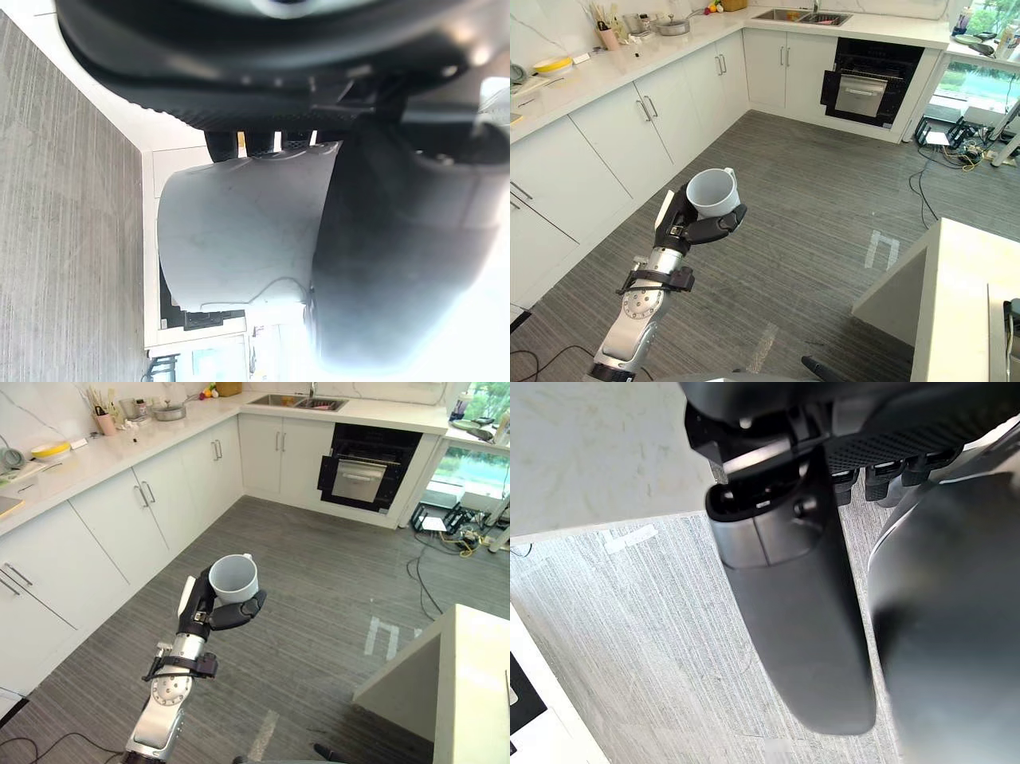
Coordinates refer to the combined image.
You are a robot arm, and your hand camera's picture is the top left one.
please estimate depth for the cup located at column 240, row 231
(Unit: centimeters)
7.9 cm

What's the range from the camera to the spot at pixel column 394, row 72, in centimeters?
4.6 cm

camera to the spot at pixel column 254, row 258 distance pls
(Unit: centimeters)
7.9 cm

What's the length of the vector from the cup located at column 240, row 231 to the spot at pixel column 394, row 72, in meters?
0.058 m

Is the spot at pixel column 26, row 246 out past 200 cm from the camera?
No

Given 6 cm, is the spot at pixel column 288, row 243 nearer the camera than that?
No

